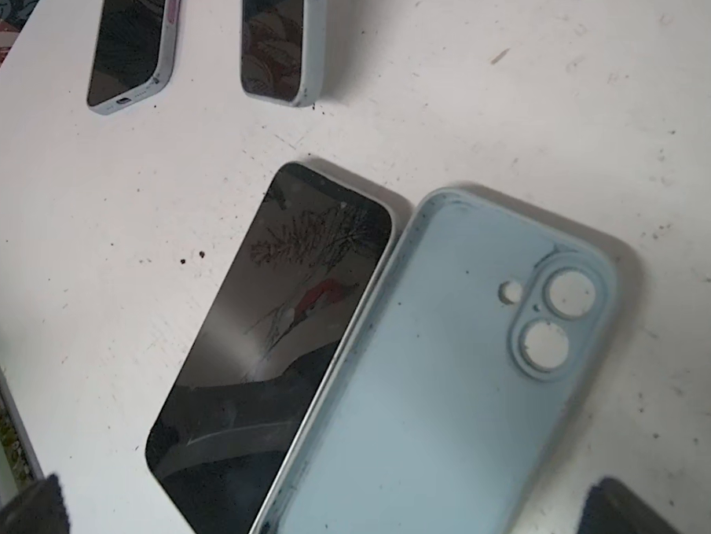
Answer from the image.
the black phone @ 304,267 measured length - 14.6 cm
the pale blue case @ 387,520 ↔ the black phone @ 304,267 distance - 9.2 cm
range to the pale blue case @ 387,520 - 18.1 cm
